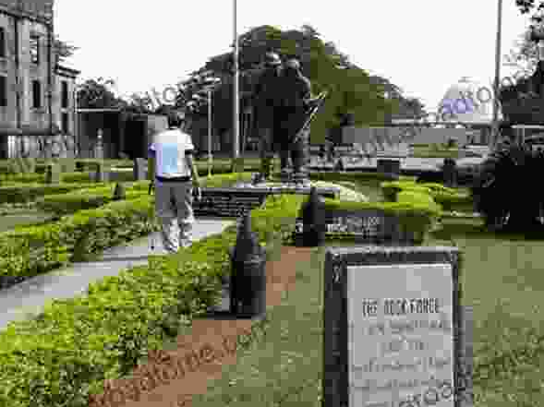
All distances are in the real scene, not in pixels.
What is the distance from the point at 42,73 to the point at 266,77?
2888 centimetres

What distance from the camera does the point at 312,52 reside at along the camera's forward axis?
5286 centimetres

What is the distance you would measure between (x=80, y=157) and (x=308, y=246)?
143ft

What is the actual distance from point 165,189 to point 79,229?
1.92 m

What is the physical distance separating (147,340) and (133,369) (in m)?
0.24

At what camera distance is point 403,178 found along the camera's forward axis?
27.2 meters

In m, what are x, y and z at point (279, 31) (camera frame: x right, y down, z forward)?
(0.54, -12.67, 53.80)

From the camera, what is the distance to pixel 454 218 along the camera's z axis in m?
17.0

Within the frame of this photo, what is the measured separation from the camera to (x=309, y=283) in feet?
29.1

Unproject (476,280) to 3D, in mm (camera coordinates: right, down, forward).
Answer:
(2615, 982, 9323)

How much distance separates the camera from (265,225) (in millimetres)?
10239

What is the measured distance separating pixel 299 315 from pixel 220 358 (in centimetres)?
152

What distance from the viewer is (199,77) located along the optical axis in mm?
57555

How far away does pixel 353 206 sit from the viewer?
13232 mm

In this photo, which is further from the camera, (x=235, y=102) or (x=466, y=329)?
(x=235, y=102)

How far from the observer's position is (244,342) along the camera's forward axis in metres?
6.27

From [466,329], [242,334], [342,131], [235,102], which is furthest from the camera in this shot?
[342,131]

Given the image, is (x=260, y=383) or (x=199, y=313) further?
(x=199, y=313)

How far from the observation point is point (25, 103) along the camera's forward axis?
40.0 meters

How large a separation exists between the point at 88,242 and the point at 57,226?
2.65ft

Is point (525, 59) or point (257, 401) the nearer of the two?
point (257, 401)

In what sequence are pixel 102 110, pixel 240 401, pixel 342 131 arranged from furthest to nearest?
pixel 342 131
pixel 102 110
pixel 240 401

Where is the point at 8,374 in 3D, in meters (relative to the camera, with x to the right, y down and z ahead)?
(-1.39, 0.90, 3.81)
